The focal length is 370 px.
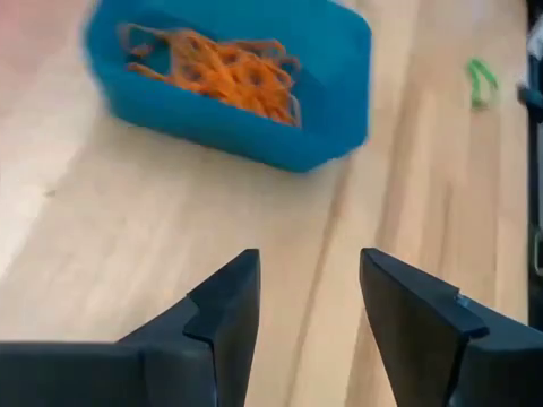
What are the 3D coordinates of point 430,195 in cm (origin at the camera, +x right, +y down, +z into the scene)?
(15.3, -0.8, 35.1)

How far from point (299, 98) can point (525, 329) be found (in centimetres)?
28.7

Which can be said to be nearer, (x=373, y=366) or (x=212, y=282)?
(x=212, y=282)

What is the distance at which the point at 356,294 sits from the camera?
0.949 feet

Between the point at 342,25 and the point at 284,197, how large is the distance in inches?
5.84

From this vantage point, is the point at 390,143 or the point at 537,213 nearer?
the point at 390,143

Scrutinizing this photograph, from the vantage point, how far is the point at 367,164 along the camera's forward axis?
1.095ft

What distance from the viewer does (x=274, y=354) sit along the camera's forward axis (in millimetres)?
252

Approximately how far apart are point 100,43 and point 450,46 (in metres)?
0.40

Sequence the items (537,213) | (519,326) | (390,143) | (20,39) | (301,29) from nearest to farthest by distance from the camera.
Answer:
(519,326)
(20,39)
(301,29)
(390,143)
(537,213)

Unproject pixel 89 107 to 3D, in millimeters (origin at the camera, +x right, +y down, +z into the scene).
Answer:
(-127, -67, 257)

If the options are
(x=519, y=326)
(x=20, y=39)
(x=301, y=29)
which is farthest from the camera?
(x=301, y=29)

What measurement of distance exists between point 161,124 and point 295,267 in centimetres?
14.2

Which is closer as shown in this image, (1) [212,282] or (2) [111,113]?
(1) [212,282]

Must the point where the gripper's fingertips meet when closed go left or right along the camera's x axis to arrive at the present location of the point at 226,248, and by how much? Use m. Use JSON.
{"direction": "left", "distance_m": 0.043}

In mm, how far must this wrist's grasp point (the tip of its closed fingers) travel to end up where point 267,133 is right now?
150

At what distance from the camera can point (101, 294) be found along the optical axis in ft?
0.74

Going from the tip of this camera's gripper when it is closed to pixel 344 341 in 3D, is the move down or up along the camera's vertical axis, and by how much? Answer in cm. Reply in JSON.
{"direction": "down", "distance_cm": 8.4}

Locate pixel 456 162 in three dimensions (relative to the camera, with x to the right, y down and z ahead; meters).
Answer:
(0.193, -0.043, 0.379)

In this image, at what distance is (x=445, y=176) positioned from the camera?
0.37 m

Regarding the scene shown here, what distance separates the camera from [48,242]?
0.22 metres

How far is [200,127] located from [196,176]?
0.04 metres

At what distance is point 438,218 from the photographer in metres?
0.35

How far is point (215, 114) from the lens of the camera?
229 millimetres

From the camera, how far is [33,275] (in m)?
0.21

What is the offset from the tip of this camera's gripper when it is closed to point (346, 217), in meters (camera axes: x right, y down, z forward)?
(0.052, -0.008, 0.199)

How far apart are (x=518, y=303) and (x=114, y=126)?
0.40 meters
